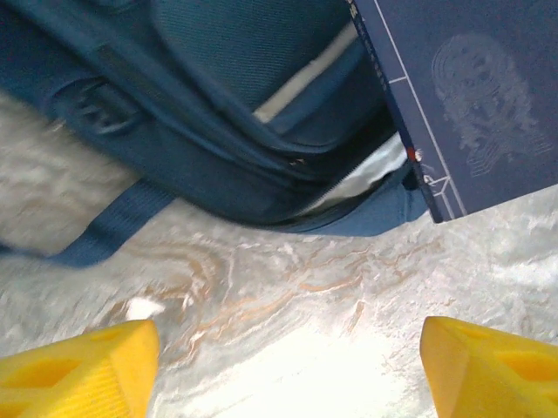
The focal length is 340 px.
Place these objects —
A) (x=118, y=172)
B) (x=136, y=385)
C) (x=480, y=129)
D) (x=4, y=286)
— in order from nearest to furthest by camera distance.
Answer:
1. (x=136, y=385)
2. (x=480, y=129)
3. (x=4, y=286)
4. (x=118, y=172)

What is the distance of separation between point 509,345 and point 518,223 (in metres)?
0.328

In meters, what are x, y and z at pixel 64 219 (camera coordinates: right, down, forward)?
(-0.133, 0.006, 0.206)

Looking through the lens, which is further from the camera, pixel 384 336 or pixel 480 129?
pixel 384 336

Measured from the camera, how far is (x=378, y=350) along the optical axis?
0.252 m

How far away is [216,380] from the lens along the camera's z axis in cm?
21.0

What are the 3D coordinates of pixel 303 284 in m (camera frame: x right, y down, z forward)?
(0.015, 0.054, 0.247)

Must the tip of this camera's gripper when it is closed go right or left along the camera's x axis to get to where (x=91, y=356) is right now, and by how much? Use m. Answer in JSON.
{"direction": "left", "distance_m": 0.041}

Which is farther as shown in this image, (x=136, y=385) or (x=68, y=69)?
(x=68, y=69)

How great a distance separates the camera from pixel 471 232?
0.316 metres

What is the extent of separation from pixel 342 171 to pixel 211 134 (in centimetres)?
8.7

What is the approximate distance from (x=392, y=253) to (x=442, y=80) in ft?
0.528

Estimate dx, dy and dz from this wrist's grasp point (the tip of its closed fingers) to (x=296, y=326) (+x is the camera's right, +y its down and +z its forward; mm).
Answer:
(8, 46, 144)

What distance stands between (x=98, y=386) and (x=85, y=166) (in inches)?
7.41

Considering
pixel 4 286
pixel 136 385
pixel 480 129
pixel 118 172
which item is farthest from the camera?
pixel 118 172

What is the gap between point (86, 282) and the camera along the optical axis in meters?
0.201

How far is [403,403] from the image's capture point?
0.807 ft

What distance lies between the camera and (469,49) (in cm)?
15.0

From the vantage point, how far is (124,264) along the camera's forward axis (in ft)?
0.691

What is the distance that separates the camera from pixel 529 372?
0.071 metres

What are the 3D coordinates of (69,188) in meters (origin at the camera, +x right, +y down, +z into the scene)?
(-0.134, -0.013, 0.212)

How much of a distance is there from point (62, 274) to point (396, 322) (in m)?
0.231

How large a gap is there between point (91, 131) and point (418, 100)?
0.563ft

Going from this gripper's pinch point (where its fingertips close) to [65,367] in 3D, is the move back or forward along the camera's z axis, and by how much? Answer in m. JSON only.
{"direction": "back", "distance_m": 0.022}

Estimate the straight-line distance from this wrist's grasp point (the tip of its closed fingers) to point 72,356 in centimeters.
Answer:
5.1

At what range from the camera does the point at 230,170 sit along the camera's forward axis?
224mm
